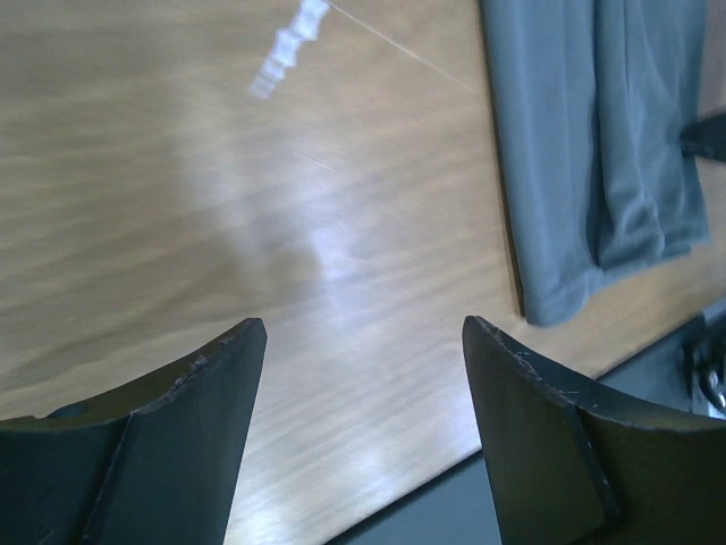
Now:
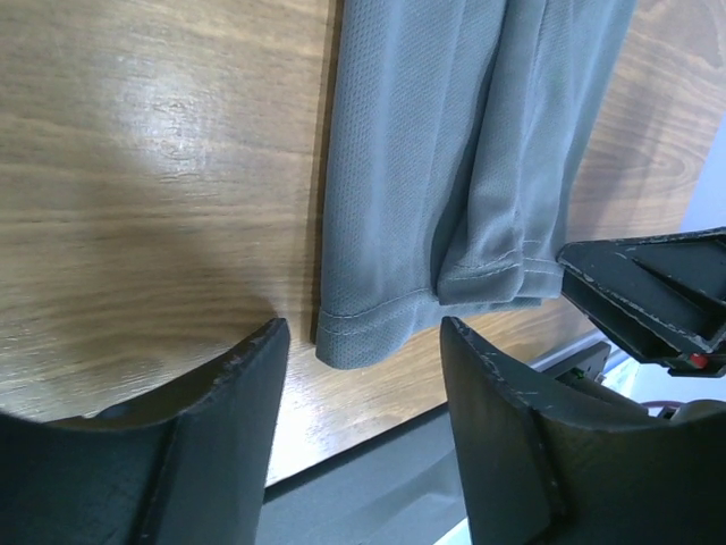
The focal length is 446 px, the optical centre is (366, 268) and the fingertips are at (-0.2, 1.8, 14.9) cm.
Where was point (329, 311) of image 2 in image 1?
[530, 292]
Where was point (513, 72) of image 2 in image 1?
[613, 104]
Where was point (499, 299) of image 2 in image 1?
[650, 257]
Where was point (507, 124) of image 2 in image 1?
[619, 139]
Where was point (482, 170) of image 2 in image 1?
[609, 175]
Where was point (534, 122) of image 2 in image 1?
[640, 127]
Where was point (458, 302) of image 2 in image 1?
[618, 266]
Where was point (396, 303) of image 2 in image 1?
[572, 278]
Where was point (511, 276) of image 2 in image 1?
[654, 241]
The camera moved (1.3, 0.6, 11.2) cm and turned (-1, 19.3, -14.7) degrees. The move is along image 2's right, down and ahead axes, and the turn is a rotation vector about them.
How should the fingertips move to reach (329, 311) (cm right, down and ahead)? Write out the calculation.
In image 1: (530, 292)
Lens distortion: small
Without the rotation = (530, 292) rotated by (1, -19.3, 14.7) degrees = (365, 303)
Disparity in x = 365 - 329 = 36 px
Pixels from centre = 365 - 366 = -1 px
Depth = (focal length * move right - pixels from centre * move ahead) / disparity = (446 * 1.3 - (-1) * 11.2) / 36 = (579.8 - (-11.2)) / 36 = 591 / 36 = 16.4 cm
Right of the camera = (x - centre x) * depth / focal length = (329 - 366) * 16.4 / 446 = -1.4 cm
Down from the camera = (y - centre y) * depth / focal length = (311 - 268) * 16.4 / 446 = 1.6 cm
From the fingertips = (right, down, depth) - fingertips = (-1.4, 1.6, 16.4) - (-0.2, 1.8, 14.9) = (-1.2, -0.2, 1.5) cm
Between the fingers? maybe
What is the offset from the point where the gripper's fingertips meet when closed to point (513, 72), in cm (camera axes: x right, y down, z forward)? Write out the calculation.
In image 1: (613, 104)
Lens distortion: small
Without the rotation = (613, 104) rotated by (1, -19.3, 14.7) degrees = (473, 158)
Disparity in y = 158 - 72 = 86 px
Pixels from centre = 158 - 268 = -110 px
Depth = (focal length * move down - pixels from centre * move ahead) / disparity = (446 * 0.6 - (-110) * 11.2) / 86 = (267.6 - (-1232)) / 86 = 1499.6 / 86 = 17.4 cm
Right of the camera = (x - centre x) * depth / focal length = (513 - 366) * 17.4 / 446 = 5.7 cm
Down from the camera = (y - centre y) * depth / focal length = (72 - 268) * 17.4 / 446 = -7.6 cm
From the fingertips = (right, down, depth) - fingertips = (5.7, -7.6, 17.4) - (-0.2, 1.8, 14.9) = (5.9, -9.4, 2.5) cm
Between the fingers? no
